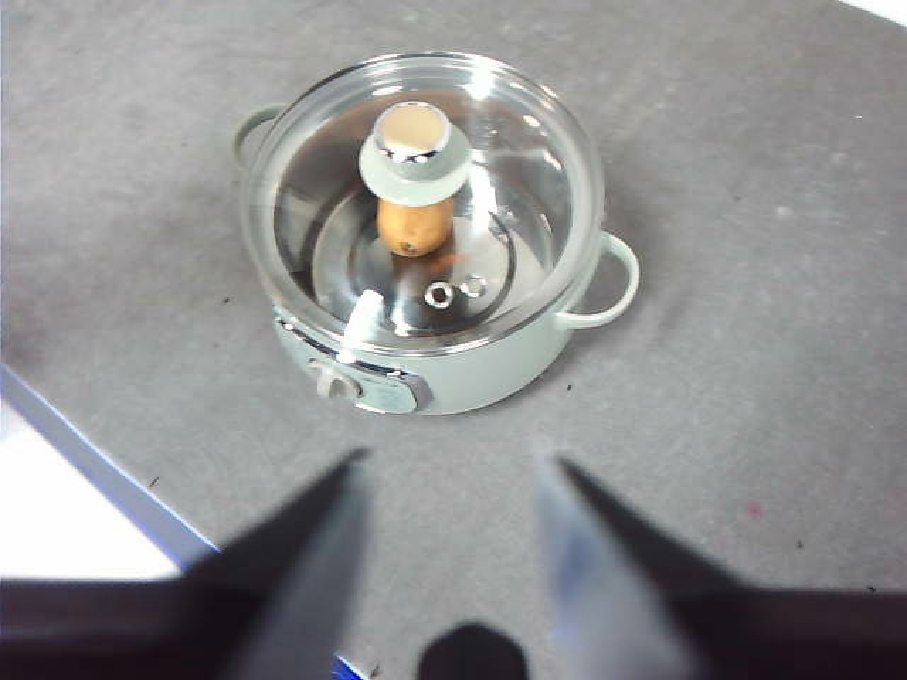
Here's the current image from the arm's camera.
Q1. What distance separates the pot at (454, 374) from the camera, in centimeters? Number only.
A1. 40.8

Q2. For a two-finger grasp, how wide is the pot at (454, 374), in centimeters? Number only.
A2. 23.5

